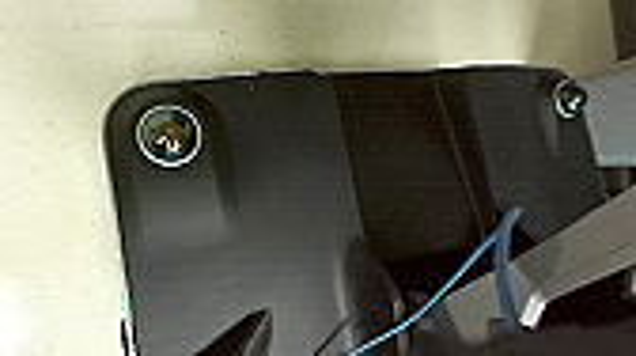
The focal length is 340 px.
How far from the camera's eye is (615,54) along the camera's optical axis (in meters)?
1.08

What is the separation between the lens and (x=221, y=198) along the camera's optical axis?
32.1cm

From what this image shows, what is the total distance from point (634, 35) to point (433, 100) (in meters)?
1.03

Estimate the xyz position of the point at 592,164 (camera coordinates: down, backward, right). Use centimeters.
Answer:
(-2.0, -51.7, 41.3)

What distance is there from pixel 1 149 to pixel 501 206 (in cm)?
70.1

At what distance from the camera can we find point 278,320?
31.9 cm

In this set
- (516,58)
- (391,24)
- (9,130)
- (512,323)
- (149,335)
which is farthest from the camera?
(516,58)

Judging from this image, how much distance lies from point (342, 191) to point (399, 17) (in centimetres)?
57.0

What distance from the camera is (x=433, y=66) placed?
0.79 meters

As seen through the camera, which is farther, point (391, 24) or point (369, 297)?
point (391, 24)

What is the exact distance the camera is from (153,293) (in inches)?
11.62

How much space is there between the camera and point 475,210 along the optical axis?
452 millimetres

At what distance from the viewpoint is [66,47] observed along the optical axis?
529 mm

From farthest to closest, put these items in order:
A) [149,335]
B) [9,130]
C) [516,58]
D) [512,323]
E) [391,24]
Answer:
1. [516,58]
2. [391,24]
3. [9,130]
4. [149,335]
5. [512,323]

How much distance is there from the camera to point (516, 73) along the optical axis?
48.6 centimetres

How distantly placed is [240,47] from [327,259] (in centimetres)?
45.7

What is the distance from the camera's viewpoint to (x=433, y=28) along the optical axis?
798 mm

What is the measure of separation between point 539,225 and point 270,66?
51.0 cm

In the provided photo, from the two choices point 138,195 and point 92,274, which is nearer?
point 138,195

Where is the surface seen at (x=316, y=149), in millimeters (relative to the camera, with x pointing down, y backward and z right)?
(-30, -355, -2)

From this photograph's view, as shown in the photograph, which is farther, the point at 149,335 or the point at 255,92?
the point at 255,92

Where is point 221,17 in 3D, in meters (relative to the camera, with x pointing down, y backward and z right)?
(-0.290, -0.617, -0.174)

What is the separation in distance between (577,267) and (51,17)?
28.17 inches
